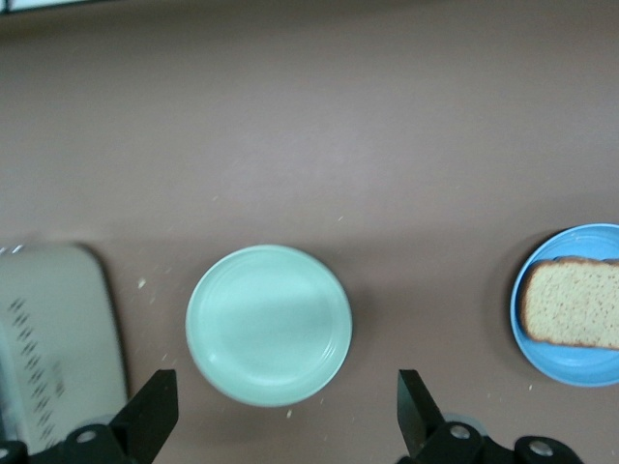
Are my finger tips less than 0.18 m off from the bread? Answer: nope
